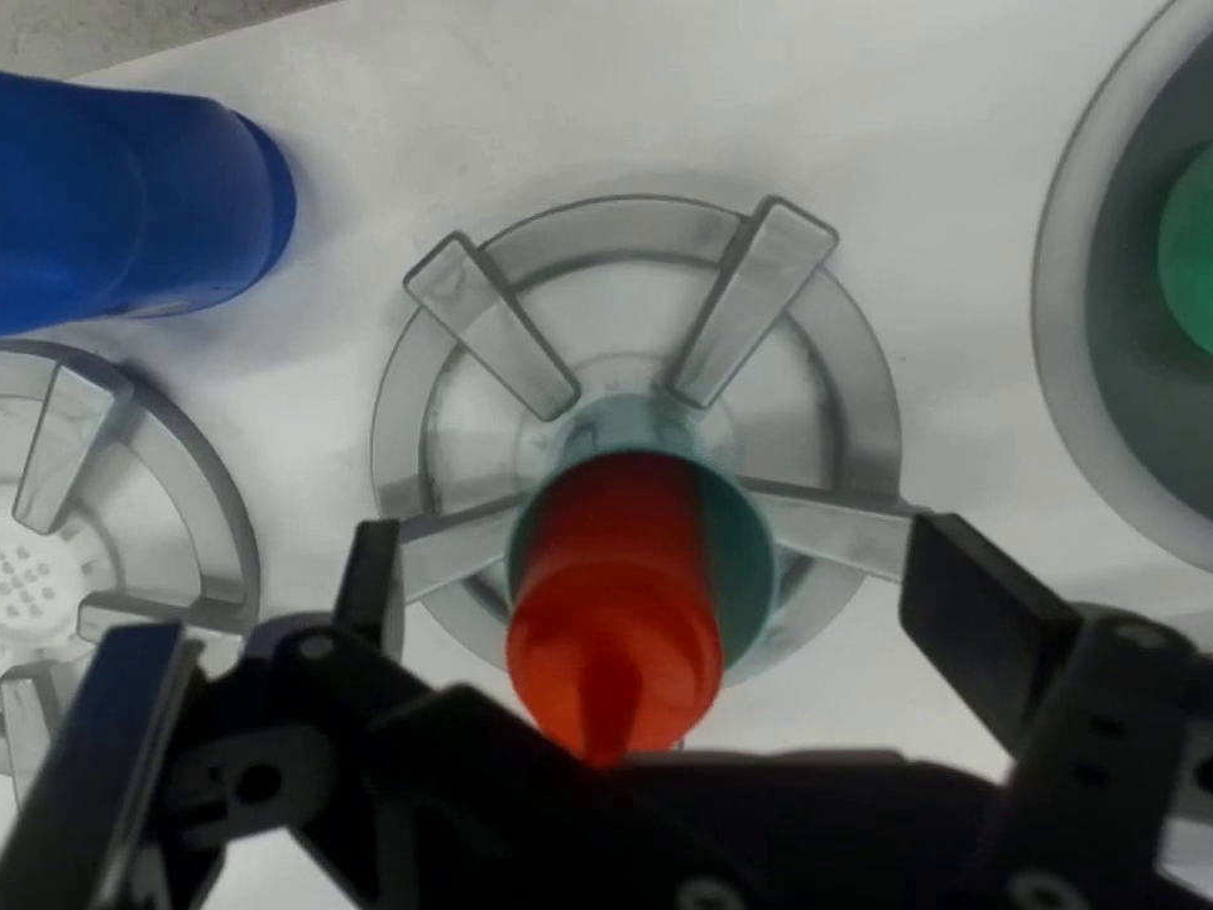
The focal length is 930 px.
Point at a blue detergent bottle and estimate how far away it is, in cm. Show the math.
Pixel: (0, 204)
Endpoints: (0, 73), (0, 335)
Apparent span = 335 - 73 = 262 px
Actual span ≈ 4.2 cm
Depth = focal length × actual span / apparent span = 930 × 4.2 / 262 = 14.9 cm
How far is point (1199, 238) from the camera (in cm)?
21.4
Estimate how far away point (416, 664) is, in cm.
26.3
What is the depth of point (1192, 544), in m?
0.230
